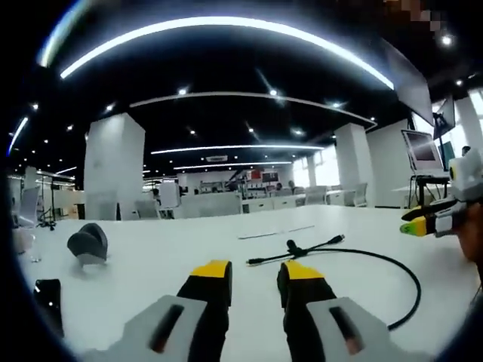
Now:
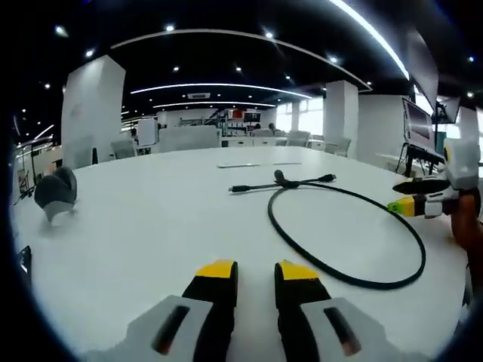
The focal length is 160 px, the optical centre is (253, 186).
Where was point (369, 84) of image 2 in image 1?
[373, 119]
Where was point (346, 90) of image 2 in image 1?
[353, 132]
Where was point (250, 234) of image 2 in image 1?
[261, 300]
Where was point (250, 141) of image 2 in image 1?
[270, 202]
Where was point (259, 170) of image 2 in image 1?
[275, 238]
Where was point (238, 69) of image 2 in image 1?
[251, 130]
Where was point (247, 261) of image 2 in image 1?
[256, 319]
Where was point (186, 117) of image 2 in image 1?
[206, 179]
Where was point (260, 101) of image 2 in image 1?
[276, 159]
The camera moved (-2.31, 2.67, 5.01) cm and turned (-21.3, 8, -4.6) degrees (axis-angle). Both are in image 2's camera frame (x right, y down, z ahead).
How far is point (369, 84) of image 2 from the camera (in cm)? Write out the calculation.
Match in image 1: (373, 119)
Lens distortion: too large to triangulate
Depth by eye: about 286.7 cm
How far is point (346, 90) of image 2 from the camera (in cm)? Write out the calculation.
Match in image 1: (353, 132)
Lens distortion: too large to triangulate
Depth by eye: about 313.0 cm
